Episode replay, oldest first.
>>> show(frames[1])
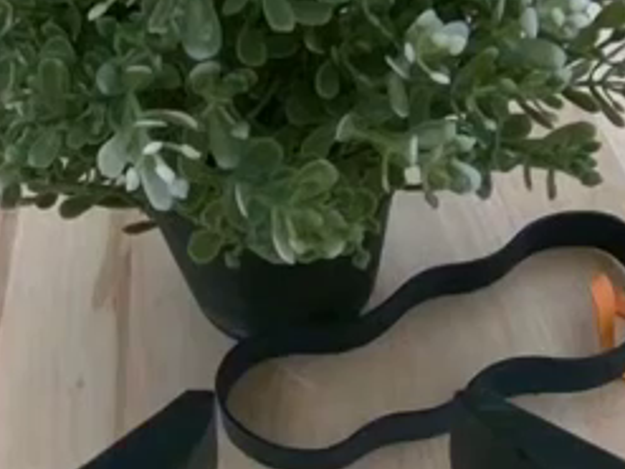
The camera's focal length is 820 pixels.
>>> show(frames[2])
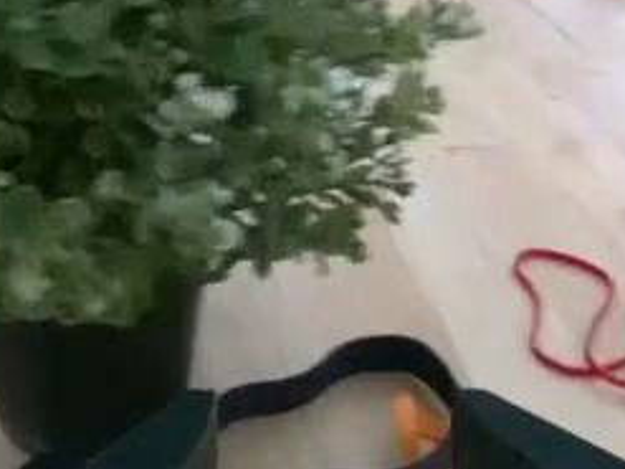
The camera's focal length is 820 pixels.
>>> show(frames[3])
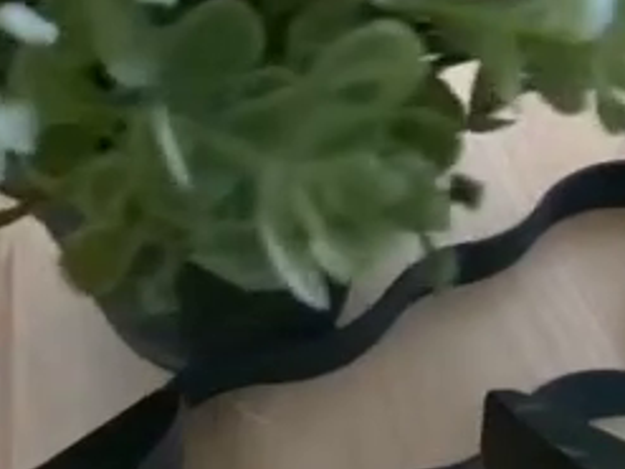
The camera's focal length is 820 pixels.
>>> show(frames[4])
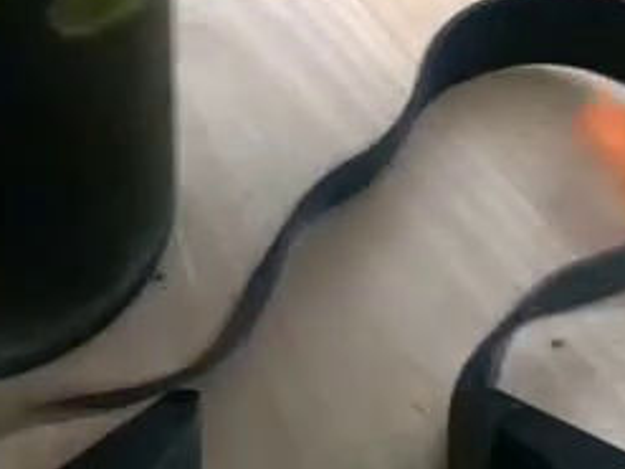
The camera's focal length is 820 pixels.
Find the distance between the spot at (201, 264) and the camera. 130 millimetres
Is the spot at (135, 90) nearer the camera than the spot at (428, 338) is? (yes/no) Yes
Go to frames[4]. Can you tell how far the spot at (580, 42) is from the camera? 155 millimetres
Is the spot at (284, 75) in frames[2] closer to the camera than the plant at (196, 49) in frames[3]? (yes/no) No
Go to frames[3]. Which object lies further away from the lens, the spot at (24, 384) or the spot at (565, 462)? The spot at (24, 384)
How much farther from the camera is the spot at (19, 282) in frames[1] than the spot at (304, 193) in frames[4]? 160 millimetres
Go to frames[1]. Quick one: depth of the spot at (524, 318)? 272 millimetres
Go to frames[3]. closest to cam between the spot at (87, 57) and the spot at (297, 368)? The spot at (87, 57)
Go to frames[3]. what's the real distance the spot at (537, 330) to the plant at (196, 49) 152 millimetres
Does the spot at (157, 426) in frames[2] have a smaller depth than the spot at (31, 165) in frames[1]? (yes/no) Yes
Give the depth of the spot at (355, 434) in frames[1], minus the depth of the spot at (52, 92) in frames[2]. 94 millimetres
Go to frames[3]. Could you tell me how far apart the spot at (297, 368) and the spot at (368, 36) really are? 131 millimetres
